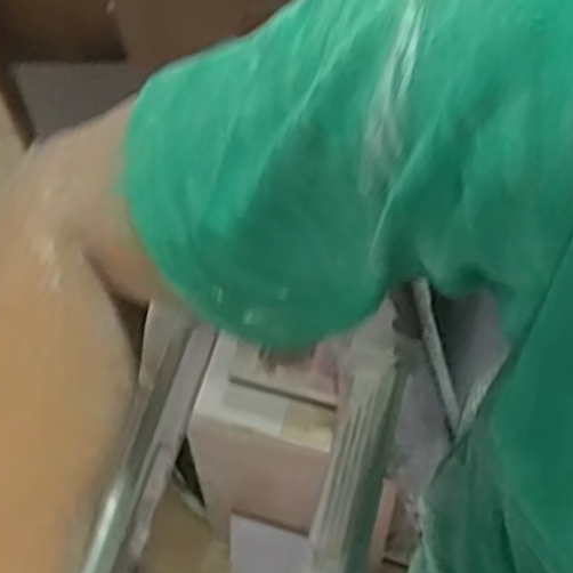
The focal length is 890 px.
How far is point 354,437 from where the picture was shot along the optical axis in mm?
491

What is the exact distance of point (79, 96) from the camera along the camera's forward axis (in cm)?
169.8

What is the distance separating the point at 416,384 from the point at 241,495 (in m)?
1.538

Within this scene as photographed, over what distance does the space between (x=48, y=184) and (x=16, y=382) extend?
8.3 cm

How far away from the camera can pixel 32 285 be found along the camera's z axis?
1.200ft

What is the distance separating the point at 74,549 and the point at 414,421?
293mm

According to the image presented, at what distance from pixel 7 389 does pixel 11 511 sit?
4.6 cm

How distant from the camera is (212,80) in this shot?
0.298m

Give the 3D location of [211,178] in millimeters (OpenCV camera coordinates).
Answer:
(-25, -37, 301)

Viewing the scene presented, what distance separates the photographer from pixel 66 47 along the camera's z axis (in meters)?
1.744

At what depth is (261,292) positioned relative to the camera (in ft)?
1.034

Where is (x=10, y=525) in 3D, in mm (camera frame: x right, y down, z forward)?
(-105, 90, 347)

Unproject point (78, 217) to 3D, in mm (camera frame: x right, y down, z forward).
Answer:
(-84, -28, 363)

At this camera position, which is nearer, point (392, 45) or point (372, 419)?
point (392, 45)

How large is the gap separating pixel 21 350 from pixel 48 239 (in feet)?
0.153

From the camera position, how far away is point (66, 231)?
0.364 m

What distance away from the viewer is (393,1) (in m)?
0.226

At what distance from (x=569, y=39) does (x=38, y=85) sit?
5.295 ft

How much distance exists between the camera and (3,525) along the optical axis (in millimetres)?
346
